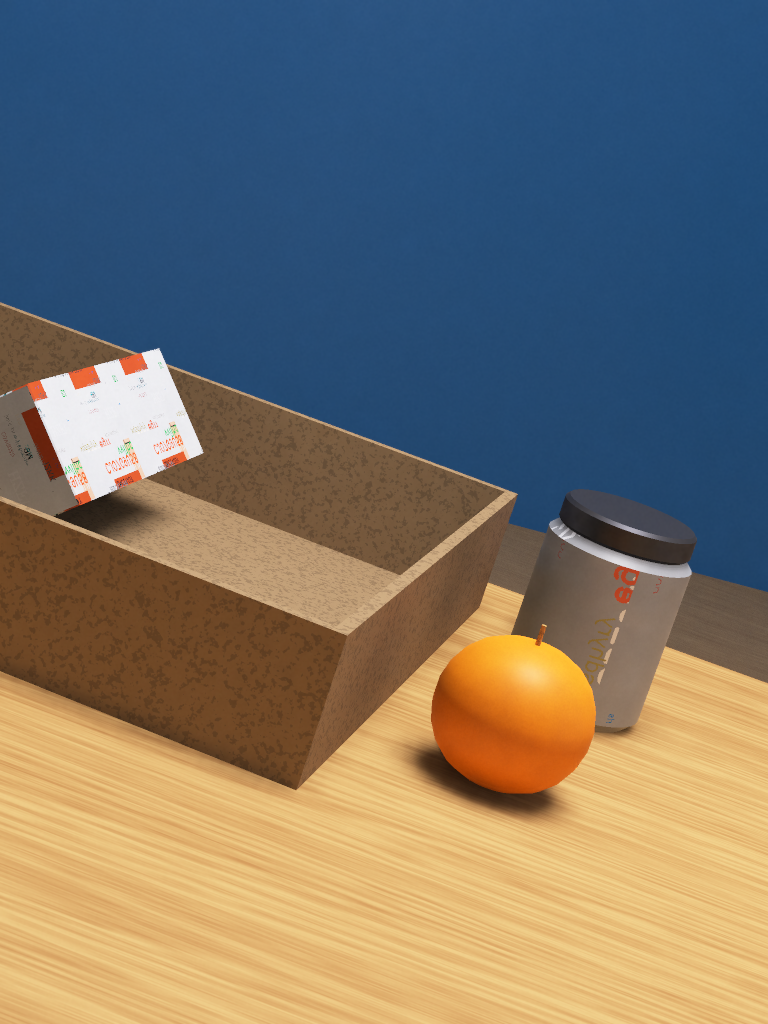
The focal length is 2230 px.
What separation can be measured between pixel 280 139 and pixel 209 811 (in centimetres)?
341.2

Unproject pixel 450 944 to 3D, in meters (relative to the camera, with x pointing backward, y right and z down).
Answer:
(-0.877, 0.026, 0.170)

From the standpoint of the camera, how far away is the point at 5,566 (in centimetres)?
99.9

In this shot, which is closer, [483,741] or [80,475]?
[483,741]

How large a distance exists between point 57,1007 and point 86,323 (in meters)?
3.612

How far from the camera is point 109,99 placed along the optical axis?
4159mm

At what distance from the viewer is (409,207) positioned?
4.316 metres

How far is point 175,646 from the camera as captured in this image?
3.231 feet

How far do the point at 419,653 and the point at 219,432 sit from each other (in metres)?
0.256

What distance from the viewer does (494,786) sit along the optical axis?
3.423 feet

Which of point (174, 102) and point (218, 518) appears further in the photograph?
point (174, 102)

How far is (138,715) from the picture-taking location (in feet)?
3.263

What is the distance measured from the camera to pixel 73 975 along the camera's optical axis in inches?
29.79

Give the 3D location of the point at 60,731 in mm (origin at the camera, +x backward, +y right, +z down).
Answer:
(-961, -140, 95)

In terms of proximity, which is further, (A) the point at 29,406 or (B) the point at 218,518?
(B) the point at 218,518

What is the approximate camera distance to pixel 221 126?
420.9 centimetres

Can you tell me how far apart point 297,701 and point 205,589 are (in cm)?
6.4
